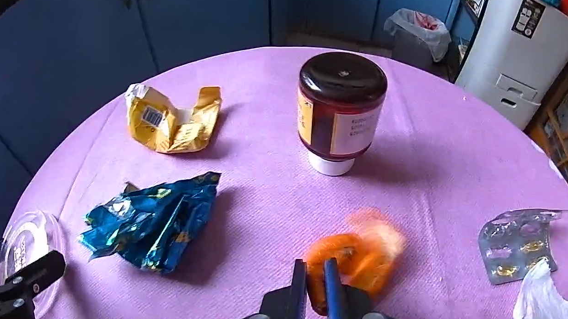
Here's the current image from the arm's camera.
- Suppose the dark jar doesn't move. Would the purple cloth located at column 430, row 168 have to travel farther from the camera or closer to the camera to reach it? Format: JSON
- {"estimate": "closer"}
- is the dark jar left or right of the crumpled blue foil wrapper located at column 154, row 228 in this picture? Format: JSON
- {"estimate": "right"}
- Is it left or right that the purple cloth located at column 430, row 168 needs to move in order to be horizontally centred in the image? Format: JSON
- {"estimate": "left"}
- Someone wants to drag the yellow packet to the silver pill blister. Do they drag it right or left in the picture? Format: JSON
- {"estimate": "right"}
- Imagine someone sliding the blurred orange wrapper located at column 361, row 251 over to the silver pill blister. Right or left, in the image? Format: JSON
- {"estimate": "right"}
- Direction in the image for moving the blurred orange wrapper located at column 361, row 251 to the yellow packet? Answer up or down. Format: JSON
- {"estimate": "up"}
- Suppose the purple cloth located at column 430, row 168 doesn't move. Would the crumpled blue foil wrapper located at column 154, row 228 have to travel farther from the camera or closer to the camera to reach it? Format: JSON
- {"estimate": "farther"}
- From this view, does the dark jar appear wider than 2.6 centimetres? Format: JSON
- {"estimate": true}
